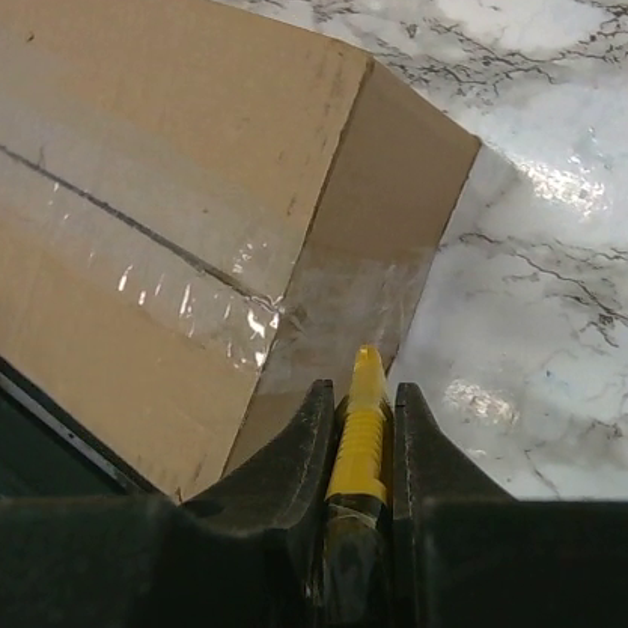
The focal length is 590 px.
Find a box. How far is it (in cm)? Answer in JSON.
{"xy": [182, 198], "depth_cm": 19.9}
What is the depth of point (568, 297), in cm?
24.7
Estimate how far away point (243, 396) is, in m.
0.19
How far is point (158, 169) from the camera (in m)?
0.20
